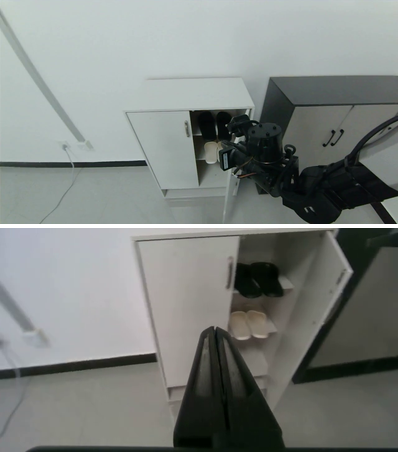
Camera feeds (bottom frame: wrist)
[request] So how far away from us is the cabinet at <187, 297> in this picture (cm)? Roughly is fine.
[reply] roughly 66 centimetres
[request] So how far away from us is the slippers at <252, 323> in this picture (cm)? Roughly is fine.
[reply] roughly 97 centimetres
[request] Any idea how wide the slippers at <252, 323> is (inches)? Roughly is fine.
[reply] roughly 4 inches
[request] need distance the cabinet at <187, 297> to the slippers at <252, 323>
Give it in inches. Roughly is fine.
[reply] roughly 17 inches
